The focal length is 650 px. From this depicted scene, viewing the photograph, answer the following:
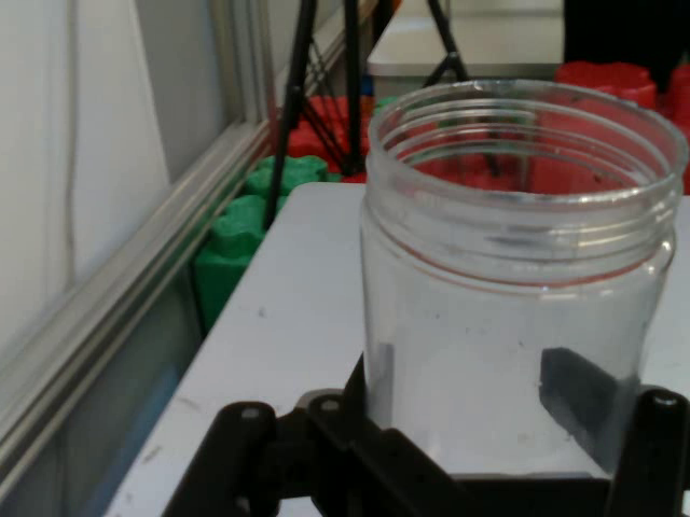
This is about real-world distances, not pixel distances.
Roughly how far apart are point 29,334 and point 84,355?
0.073 metres

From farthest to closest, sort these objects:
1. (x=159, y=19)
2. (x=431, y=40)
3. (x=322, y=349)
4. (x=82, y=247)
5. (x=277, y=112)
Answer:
(x=431, y=40) > (x=277, y=112) > (x=159, y=19) > (x=82, y=247) > (x=322, y=349)

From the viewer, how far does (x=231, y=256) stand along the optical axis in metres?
0.896

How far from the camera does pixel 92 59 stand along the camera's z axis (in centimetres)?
75.1

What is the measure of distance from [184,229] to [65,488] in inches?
13.12

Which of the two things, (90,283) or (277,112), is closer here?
(90,283)

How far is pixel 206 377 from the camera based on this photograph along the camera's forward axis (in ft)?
1.850

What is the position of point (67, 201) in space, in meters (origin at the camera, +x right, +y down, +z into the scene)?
(-0.305, -0.063, 0.724)

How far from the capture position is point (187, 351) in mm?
1076

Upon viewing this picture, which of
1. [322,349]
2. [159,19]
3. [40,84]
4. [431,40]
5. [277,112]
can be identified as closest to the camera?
[322,349]

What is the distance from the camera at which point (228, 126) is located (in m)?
1.138

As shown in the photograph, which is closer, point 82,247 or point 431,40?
point 82,247

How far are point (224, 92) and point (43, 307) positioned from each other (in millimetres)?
558

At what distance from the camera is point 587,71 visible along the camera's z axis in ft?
2.922

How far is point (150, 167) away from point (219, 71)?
28.3 centimetres

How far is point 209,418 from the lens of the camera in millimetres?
523

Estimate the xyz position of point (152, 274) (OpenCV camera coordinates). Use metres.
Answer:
(-0.221, 0.018, 0.753)

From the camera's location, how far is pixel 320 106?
1288 millimetres

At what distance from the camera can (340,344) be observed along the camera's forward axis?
0.592 metres

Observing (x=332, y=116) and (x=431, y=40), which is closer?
(x=332, y=116)

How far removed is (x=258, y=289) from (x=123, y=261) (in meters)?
0.184

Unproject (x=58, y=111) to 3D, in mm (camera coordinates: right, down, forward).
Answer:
(-304, -157, 701)

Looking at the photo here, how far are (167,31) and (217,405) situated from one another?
596mm
